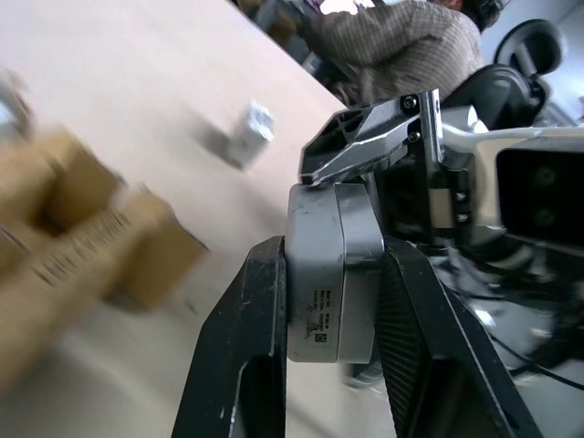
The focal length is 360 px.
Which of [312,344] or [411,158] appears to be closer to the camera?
[312,344]

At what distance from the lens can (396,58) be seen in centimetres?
100.5

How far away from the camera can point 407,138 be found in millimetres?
148

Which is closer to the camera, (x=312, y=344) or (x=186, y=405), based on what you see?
(x=186, y=405)

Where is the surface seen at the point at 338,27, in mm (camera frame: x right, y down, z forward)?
(120, -546, 1004)

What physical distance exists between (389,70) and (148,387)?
1.054 metres

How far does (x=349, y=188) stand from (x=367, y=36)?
1.028 m

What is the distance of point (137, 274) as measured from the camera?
162 mm

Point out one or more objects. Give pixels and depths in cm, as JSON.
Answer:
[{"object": "cameras", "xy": [330, 275], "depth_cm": 8.2}]

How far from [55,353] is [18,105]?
0.101 meters

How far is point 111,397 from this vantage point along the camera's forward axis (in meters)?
0.131

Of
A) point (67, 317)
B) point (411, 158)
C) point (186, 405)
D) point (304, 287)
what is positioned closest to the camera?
point (186, 405)

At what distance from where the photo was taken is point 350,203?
10.0 cm

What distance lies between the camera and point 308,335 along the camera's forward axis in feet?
0.292

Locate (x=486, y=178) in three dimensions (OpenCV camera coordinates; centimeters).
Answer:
(7.9, -1.8, 14.8)

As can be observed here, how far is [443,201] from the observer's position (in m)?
0.158

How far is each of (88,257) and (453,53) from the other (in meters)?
1.072

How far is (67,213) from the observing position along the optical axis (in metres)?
0.158
